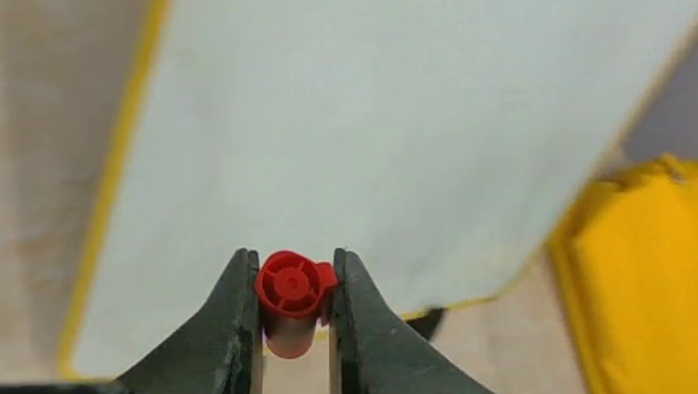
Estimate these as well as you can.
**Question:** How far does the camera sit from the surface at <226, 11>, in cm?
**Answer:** Its depth is about 23.1 cm.

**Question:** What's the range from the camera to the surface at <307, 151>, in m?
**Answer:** Estimated at 0.303 m.

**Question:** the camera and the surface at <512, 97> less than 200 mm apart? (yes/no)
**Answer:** No.

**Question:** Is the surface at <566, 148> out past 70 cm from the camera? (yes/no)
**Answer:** No.

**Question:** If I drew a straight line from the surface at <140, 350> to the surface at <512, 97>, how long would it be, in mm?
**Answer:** Estimated: 228 mm.

